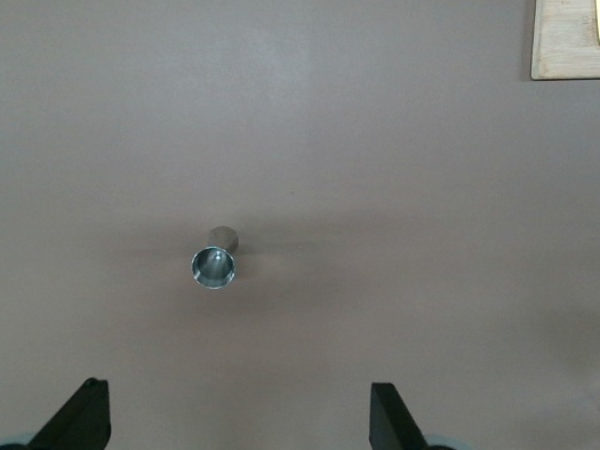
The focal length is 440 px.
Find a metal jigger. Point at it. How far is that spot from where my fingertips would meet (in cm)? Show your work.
Where the fingertips would meet: at (242, 389), depth ≈ 16.4 cm
Metal jigger: at (214, 265), depth ≈ 50.0 cm
Forward = object depth − fingertip depth = 50.0 − 16.4 = 33.6 cm
Right of the fingertips ≈ -5.3 cm
Down from the fingertips ≈ -1.3 cm
Total distance = √(forward² + right² + down²) = √(33.6² + (-5.3)² + (-1.3)²) = 34.0 cm
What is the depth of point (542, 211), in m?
0.59
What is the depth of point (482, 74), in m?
0.56
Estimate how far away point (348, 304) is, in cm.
61.8
